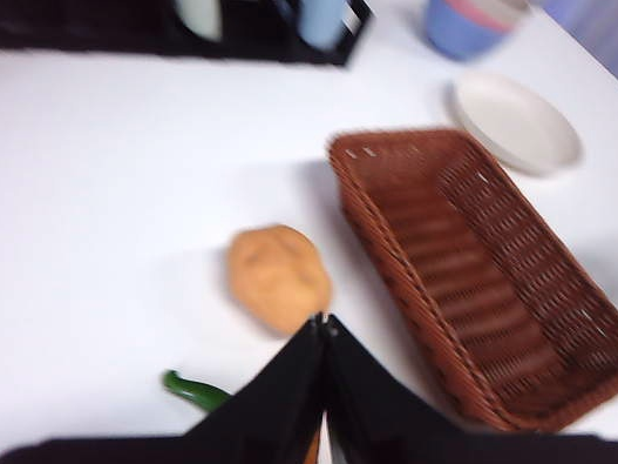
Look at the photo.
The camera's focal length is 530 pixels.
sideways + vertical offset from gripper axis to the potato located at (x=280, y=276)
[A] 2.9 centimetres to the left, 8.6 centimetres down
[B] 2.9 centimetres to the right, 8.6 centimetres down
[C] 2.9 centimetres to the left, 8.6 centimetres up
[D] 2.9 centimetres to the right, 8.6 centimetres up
A
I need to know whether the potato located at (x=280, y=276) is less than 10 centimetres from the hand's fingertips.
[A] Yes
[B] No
B
